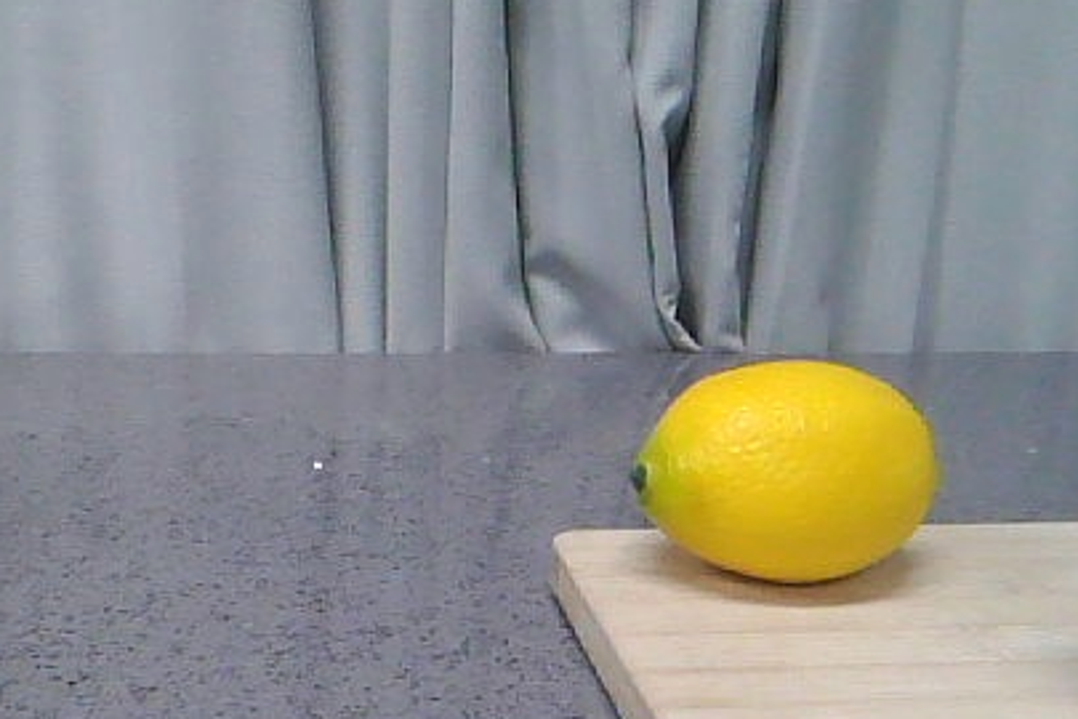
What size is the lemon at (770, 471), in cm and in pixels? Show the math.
Actual size ≈ 8.5 cm
Edges: (634, 471), (938, 471)
Size in pixels = 938 - 634 = 304 px
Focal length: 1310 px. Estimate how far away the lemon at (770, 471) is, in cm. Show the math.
Distance = focal length × actual size / size in pixels = 1310 × 8.5 / 304 = 36.6 cm
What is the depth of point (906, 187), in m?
0.754
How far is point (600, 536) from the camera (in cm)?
41.9
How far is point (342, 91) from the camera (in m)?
0.707
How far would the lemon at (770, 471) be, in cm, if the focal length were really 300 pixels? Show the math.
Distance = focal length × actual size / size in pixels = 300 × 8.5 / 304 = 8.4 cm
